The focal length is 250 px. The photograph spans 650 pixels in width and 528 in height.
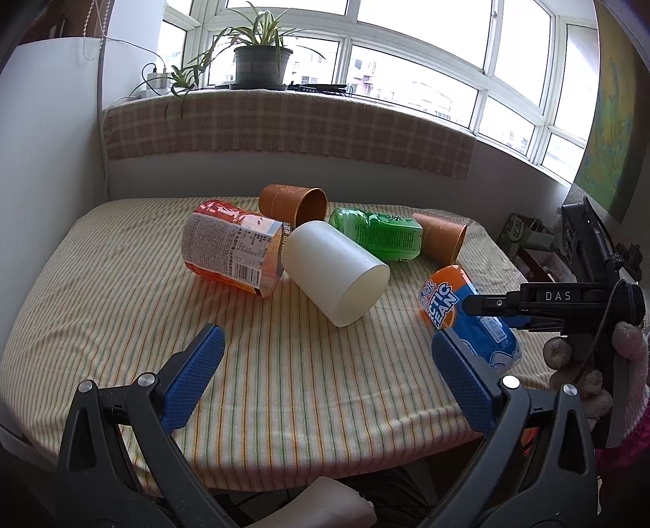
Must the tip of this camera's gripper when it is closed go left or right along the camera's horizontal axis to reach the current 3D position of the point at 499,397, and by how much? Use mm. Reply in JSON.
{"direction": "right", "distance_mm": 54}

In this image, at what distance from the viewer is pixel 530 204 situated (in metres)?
0.67

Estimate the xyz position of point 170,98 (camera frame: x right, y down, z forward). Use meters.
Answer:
(-0.318, -0.325, 0.362)

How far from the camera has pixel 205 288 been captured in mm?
249

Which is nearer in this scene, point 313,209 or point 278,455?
point 278,455

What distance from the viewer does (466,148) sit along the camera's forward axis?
52.2cm

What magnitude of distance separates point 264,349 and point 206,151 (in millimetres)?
440

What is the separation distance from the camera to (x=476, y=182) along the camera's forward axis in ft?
1.95

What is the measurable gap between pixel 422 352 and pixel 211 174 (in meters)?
0.51

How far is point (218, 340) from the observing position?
98 millimetres

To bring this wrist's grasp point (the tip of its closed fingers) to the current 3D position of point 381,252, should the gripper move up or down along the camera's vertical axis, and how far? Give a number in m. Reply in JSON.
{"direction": "up", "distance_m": 0.041}

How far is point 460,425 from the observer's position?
0.16 meters

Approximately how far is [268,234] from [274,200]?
5.42 inches

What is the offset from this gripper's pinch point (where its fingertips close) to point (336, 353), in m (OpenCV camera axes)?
(0.010, 0.052, 0.083)

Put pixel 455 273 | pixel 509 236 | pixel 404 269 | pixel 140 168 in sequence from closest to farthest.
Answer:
pixel 455 273 → pixel 404 269 → pixel 140 168 → pixel 509 236

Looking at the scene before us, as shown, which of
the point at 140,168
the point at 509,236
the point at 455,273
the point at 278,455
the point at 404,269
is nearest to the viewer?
the point at 278,455

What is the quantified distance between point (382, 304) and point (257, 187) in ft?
1.26

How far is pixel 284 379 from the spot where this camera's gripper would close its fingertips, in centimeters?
9.2

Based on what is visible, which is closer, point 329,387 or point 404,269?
point 329,387

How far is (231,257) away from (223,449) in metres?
0.16

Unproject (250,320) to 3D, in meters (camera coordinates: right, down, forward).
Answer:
(-0.072, 0.061, 0.226)

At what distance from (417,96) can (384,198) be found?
0.97 metres

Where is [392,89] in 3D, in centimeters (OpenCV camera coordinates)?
(35.0, -87.7, 107.0)

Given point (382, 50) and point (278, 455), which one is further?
point (382, 50)

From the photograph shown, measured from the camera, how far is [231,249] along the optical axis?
209 millimetres

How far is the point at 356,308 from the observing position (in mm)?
230

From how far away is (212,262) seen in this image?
215mm
